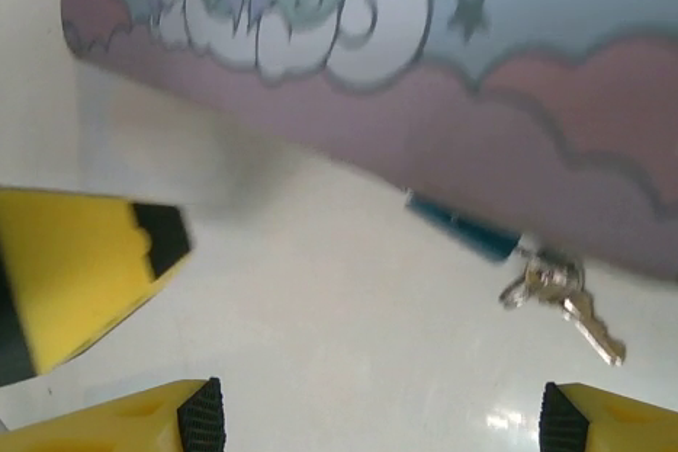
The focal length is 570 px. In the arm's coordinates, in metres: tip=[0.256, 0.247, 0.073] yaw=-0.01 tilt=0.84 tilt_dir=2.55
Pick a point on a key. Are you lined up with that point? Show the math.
Key: pixel (578, 303)
Spot straight below the gripper: (555, 336)
Error right in the image: about 0.005 m
Error up in the image: about 0.008 m
Image right, in the arm's axes = (cos(yaw), sin(yaw)) = (cos(-0.01), sin(-0.01)) = (1.000, -0.010)
Image up, in the arm's axes = (-sin(yaw), cos(yaw)) = (0.010, 1.000)
Move = error right * image right + error up * image up = 0.005 * (1.000, -0.010) + 0.008 * (0.010, 1.000) = (0.005, 0.008) m
Goal = tip + move = (0.256, 0.247) + (0.005, 0.008) = (0.261, 0.255) m
Distance to move = sqrt(0.005^2 + 0.008^2) = 0.009 m
Lined up (within 0.02 m)? 0.009 < 0.02, so yes
